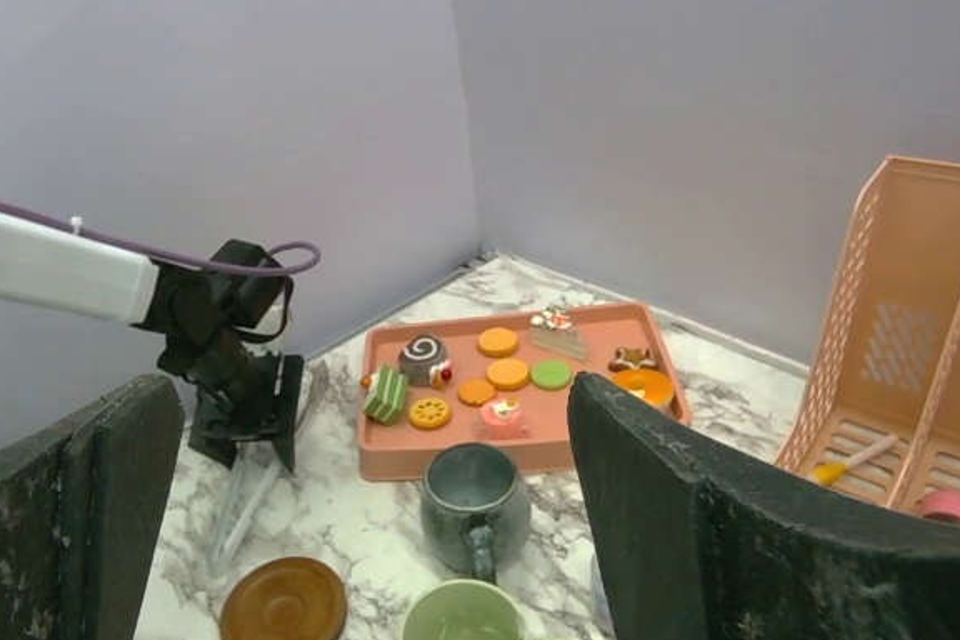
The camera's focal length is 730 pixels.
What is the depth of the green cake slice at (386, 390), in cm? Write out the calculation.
Real size ≈ 6.4 cm
Edge pixels: (384, 424), (388, 367)
Size in the image = √((388 − 384)² + (424 − 367)²) = 57 px
Distance = focal length × real size / size in the image = 730 × 6.4 / 57 = 82.0 cm
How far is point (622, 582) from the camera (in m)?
0.12
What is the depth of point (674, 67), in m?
0.76
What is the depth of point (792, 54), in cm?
66.1
